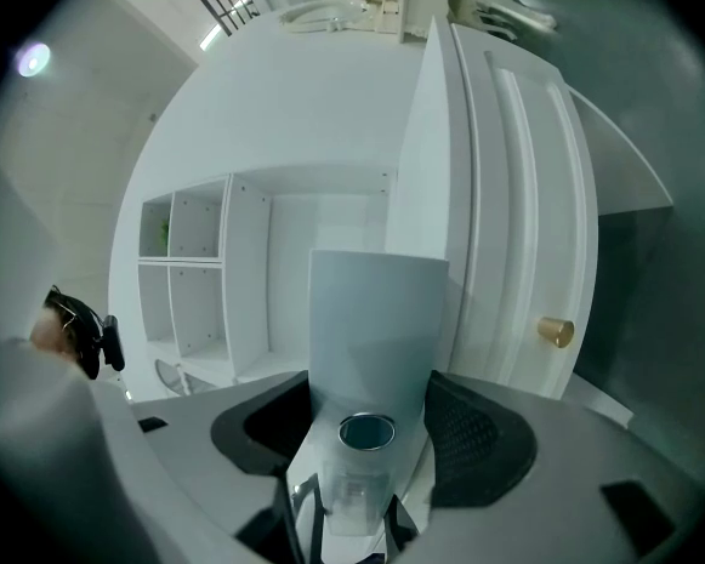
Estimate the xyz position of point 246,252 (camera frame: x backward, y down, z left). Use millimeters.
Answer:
(-614, -104, 379)

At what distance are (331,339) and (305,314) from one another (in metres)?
0.716

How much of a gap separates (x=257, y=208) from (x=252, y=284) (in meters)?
0.291

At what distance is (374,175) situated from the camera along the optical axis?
0.491m

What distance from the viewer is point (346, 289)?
0.073 metres

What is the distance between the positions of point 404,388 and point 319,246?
688 mm

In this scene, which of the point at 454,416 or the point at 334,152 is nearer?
the point at 454,416

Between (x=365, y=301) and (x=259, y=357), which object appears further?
(x=259, y=357)

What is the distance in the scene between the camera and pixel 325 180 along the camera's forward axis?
1.809 feet

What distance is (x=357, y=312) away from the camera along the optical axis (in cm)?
7.3

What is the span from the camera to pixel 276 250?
0.743m

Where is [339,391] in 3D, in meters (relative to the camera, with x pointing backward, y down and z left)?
(-0.077, 0.050, 0.007)

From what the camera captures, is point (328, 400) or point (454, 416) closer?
point (454, 416)

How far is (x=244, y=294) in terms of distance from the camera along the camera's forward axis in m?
0.618

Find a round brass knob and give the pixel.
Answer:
[557, 332]

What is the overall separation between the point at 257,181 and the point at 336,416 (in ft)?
2.296

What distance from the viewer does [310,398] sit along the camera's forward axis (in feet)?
0.273

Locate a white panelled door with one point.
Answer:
(513, 192)

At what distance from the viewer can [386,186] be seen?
563 millimetres
